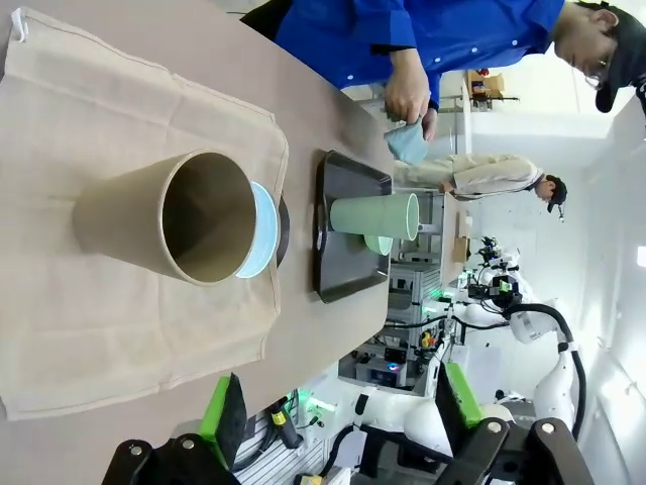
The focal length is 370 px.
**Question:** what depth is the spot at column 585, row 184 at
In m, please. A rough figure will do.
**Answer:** About 3.6 m.

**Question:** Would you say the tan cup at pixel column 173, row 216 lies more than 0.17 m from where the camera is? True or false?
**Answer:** true

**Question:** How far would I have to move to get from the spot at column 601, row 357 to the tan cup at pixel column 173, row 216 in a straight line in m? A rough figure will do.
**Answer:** approx 4.4 m

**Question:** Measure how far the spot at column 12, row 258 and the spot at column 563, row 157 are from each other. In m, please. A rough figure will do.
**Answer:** Approximately 4.9 m.

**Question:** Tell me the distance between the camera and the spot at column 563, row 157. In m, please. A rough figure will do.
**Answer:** Depth: 3.7 m.

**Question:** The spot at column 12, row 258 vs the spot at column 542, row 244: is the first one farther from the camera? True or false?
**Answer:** false

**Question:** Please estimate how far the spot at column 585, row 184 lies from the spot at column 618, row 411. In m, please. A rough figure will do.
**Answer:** Roughly 2.7 m in a straight line.

